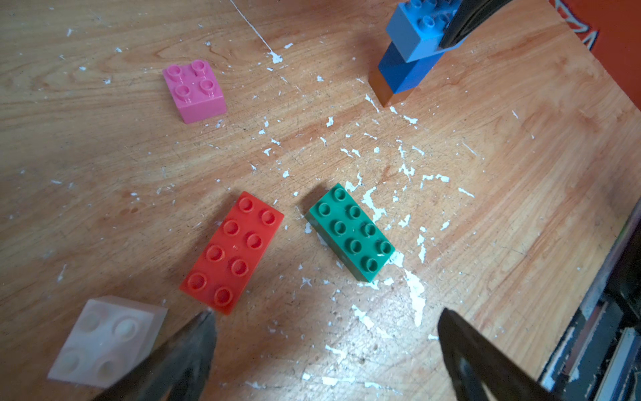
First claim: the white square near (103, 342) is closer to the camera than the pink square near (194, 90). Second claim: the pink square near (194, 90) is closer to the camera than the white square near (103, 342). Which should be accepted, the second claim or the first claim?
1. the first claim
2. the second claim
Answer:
1
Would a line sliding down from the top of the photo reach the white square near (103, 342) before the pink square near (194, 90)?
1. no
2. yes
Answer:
1
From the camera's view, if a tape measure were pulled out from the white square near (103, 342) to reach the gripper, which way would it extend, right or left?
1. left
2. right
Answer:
2
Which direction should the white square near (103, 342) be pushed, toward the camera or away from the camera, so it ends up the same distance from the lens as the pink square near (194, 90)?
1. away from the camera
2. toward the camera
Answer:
1
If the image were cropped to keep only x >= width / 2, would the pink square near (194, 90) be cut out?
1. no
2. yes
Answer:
2
